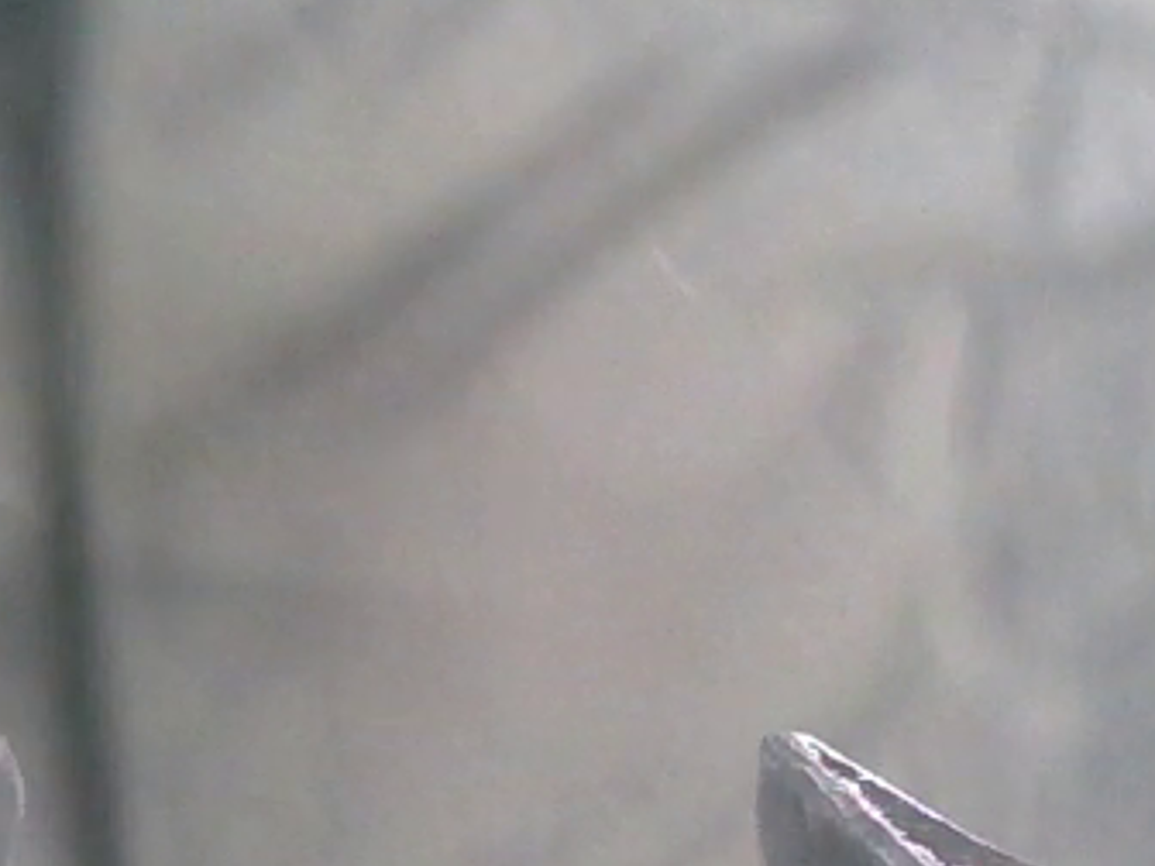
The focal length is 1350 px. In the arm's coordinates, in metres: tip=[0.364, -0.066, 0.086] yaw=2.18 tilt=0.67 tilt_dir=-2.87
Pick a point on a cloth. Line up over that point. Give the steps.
Cloth: pixel (300, 269)
Going straight down, the gripper lands at: (284, 596)
Gap right in the picture ≈ 0.003 m
Gap up in the picture ≈ 0.052 m
Picture right, in the arm's axes = (cos(yaw), sin(yaw)) = (cos(2.18), sin(2.18)) = (-0.572, 0.820)
Picture up, in the arm's axes = (-sin(yaw), cos(yaw)) = (-0.820, -0.572)
Move = gap right · picture right + gap up · picture up = 0.003 · (-0.572, 0.820) + 0.052 · (-0.820, -0.572) = (-0.044, -0.027) m
New position = tip + move = (0.364, -0.066) + (-0.044, -0.027) = (0.320, -0.093) m
Length of the move = √((-0.044)² + (-0.027)²) = 0.052 m
Lined up already (within 0.02 m)? 0.052 ≥ 0.02, so no
